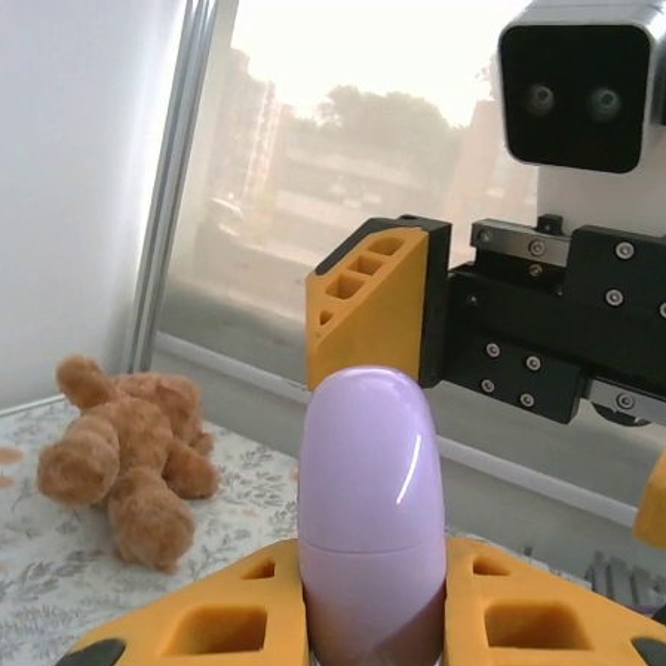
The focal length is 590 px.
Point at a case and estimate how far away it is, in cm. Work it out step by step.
Position in the image: (371, 519)
Endpoints: (299, 533), (444, 524)
Apparent size = √((444 - 299)² + (533 - 524)²) = 145 px
Actual size ≈ 1.9 cm
Distance from the camera = focal length × actual size / apparent size = 590 × 1.9 / 145 = 7.7 cm
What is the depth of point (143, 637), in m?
0.063
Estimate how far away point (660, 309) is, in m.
0.172
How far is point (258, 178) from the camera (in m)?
0.882
